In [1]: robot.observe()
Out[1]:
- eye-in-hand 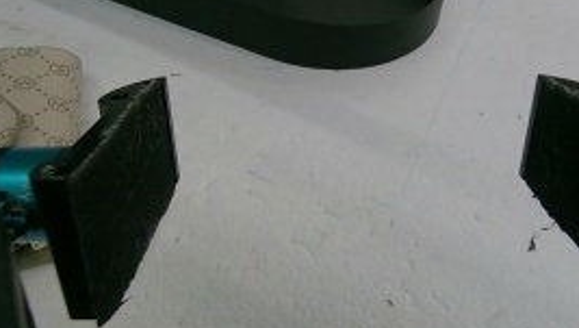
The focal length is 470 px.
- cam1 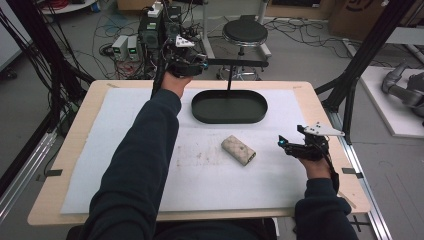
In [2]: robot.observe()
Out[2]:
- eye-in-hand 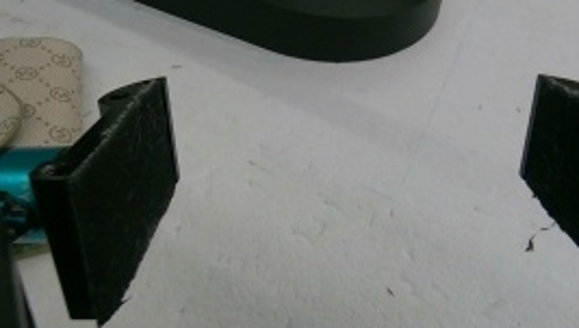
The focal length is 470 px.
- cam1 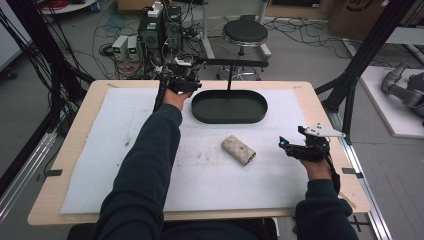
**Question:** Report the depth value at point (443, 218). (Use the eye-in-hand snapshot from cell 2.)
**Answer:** Approximately 198 millimetres.

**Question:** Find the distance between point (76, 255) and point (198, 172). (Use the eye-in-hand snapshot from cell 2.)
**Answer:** Close to 137 millimetres.

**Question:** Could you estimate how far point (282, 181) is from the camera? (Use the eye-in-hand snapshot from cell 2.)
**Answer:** 208 millimetres from the camera.

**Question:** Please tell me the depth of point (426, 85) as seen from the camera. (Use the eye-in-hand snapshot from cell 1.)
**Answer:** That's 252 millimetres.

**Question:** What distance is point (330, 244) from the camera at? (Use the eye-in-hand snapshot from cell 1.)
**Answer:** Roughly 191 millimetres.

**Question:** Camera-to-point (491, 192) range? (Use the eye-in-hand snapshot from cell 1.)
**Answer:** Estimated at 209 millimetres.

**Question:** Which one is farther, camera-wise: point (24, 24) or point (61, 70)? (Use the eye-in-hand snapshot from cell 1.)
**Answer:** Point (24, 24) is farther.

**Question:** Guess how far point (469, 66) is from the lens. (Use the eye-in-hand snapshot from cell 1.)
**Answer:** I'd say 264 millimetres.

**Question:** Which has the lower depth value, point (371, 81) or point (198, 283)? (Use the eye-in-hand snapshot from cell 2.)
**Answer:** Point (198, 283), it seems.

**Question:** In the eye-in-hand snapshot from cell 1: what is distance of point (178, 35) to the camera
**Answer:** About 272 millimetres.

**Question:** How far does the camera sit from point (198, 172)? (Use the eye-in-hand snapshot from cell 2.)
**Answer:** Looks like 210 millimetres.

